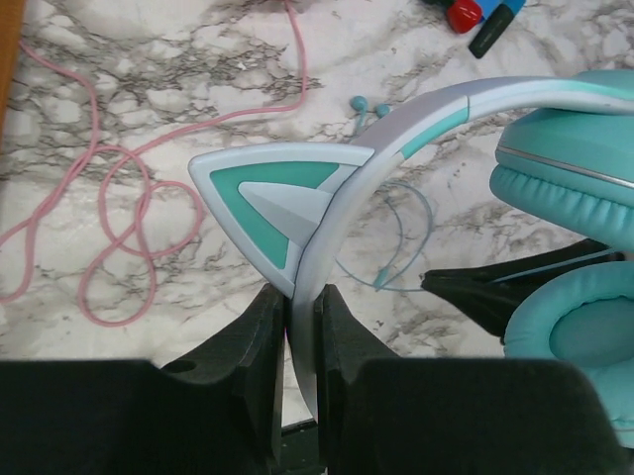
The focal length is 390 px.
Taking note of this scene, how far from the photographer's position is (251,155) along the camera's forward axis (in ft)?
0.361

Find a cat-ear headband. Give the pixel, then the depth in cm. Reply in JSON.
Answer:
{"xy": [298, 198], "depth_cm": 11.6}

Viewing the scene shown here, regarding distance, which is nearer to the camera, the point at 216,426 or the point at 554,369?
the point at 554,369

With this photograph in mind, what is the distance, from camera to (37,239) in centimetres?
35.4

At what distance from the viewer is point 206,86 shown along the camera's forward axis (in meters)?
0.397

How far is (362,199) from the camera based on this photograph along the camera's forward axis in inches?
4.57

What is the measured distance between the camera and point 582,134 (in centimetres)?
11.9

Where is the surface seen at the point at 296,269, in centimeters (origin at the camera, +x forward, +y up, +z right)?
(12.4, -0.9, -0.8)

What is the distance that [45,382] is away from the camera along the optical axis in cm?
3.2

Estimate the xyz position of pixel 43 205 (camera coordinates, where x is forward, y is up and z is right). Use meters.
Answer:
(0.349, 0.034, -0.252)

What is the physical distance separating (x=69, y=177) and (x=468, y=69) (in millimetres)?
477

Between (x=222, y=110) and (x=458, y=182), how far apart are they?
0.304 meters

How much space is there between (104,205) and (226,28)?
219 mm

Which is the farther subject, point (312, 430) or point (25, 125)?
point (312, 430)

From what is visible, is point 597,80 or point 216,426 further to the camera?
point 597,80

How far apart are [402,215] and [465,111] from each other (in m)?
0.374

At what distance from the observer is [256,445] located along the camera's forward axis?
0.248ft

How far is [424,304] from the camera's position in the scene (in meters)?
0.494
